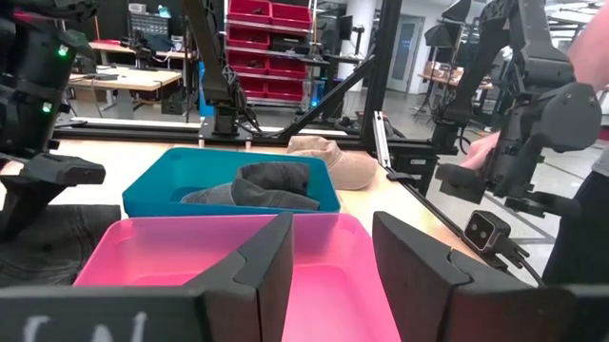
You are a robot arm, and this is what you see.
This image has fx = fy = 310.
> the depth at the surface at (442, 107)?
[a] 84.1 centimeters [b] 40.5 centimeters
[a]
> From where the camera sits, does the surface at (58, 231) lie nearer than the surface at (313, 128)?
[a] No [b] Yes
[b]
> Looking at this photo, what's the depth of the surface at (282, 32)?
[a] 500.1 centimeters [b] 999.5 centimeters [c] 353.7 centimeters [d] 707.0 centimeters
[c]
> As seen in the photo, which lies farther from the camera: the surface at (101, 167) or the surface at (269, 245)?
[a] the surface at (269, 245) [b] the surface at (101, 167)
[b]
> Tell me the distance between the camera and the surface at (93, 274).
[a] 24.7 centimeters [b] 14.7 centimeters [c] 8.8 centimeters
[a]
